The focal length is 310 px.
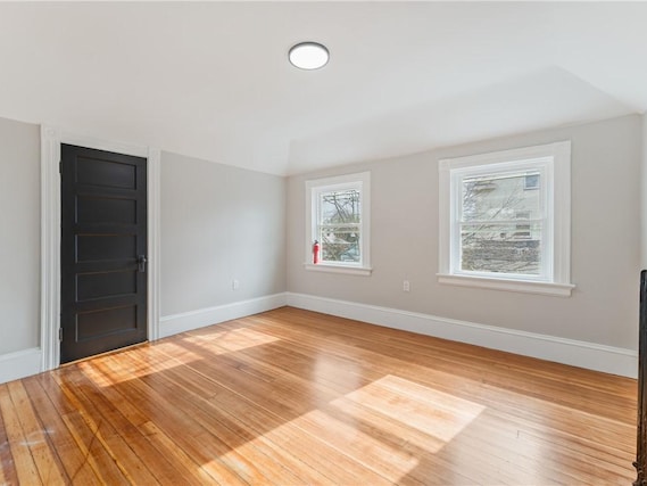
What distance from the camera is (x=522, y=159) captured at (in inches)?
125

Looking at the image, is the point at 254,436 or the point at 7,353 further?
the point at 7,353

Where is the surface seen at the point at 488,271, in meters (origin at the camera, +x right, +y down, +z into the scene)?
(1.76, 0.31, 3.47)

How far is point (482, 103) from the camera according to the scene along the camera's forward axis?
289 cm

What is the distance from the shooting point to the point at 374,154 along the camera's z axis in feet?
13.2

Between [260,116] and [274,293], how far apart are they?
269 cm

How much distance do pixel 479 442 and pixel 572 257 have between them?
2.02 metres

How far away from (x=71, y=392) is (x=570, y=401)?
3.61m

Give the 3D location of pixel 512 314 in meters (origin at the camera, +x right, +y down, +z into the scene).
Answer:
(1.88, 0.72, 3.24)

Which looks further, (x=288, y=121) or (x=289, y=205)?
(x=289, y=205)

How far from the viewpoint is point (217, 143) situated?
3789mm

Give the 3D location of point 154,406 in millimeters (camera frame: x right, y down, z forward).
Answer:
(-1167, 1123, 2095)

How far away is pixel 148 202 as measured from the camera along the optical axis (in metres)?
3.36

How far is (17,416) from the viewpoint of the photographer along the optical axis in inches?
76.4

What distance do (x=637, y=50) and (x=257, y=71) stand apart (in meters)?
2.47

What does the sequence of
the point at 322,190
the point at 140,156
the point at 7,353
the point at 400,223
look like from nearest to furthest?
the point at 7,353 < the point at 140,156 < the point at 400,223 < the point at 322,190

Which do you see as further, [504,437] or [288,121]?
[288,121]

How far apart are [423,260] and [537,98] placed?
1.87 m

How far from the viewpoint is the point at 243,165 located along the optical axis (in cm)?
434

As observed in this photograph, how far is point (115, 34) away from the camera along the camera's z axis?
2.02 metres

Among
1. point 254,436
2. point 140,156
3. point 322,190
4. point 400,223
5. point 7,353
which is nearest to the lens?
point 254,436

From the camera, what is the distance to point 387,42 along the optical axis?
218 centimetres

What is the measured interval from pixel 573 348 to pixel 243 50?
146 inches
